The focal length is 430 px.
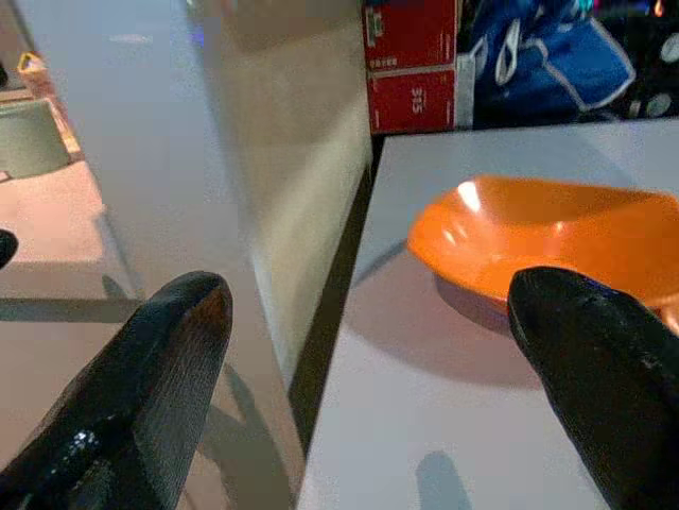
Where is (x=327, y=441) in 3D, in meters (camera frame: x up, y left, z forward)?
(-0.099, 0.006, 0.224)

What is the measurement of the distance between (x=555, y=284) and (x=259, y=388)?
0.264m

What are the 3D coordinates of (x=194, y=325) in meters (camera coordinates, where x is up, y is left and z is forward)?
(-0.013, 0.026, 0.078)

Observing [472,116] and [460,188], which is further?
[472,116]

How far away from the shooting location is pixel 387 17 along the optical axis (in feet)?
2.150

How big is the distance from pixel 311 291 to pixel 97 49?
23.2 centimetres

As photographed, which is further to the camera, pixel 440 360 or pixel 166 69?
pixel 440 360

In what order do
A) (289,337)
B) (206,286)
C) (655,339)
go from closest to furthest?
(655,339), (206,286), (289,337)

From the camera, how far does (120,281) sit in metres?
0.281

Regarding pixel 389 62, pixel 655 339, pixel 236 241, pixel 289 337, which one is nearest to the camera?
pixel 655 339

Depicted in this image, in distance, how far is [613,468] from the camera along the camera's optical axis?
7.0 centimetres

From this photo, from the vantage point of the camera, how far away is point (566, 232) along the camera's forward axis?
33.1cm

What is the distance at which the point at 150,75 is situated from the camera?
0.207 metres

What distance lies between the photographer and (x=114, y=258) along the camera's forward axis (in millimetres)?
274

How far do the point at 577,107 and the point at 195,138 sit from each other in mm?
728

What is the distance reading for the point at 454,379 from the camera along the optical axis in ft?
0.804

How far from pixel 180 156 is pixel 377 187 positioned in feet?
1.083

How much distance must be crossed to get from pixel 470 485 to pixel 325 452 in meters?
0.071

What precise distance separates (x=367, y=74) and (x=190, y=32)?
1.792 ft

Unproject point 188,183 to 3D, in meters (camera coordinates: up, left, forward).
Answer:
(0.036, 0.080, 0.230)

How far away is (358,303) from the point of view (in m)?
0.319

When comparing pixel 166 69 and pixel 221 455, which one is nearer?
pixel 166 69

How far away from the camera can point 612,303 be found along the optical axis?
0.241ft
